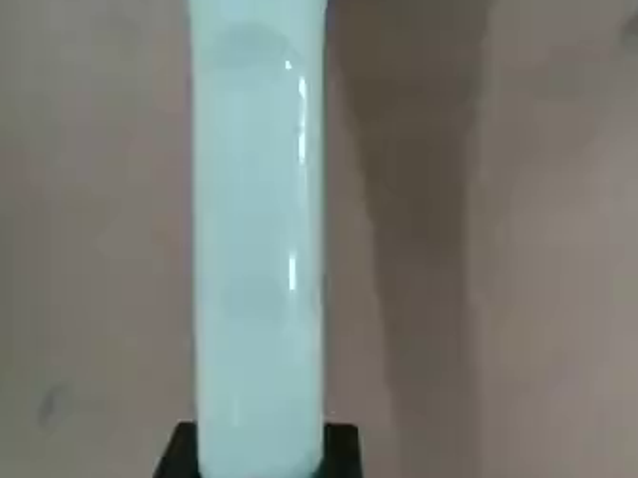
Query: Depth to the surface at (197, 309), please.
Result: 13.1 centimetres
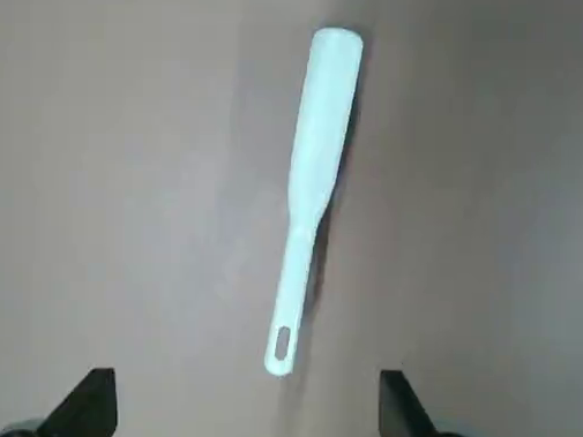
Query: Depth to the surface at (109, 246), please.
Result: 43.2 centimetres
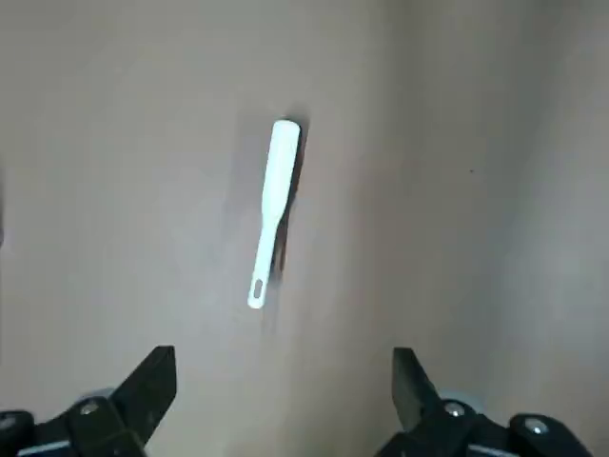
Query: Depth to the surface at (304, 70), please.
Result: 56.2 centimetres
